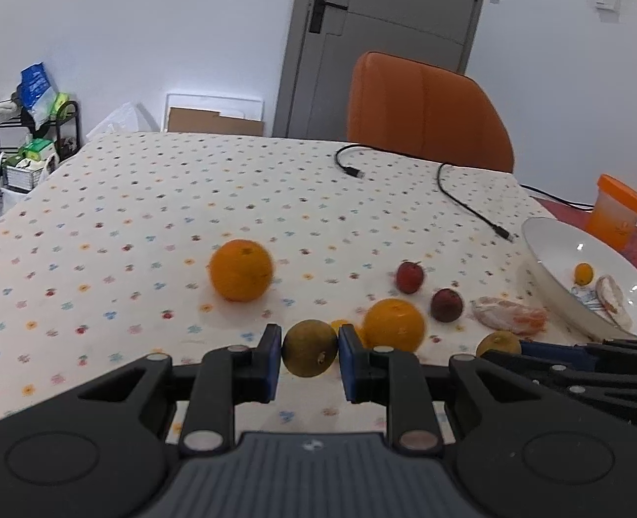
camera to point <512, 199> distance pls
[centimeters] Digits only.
53.3
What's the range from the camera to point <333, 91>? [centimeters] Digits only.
160.2
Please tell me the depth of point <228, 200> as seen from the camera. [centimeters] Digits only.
34.8
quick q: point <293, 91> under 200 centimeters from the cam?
Yep.
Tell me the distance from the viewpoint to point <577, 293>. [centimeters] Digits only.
32.3
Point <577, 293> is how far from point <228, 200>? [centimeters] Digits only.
37.8
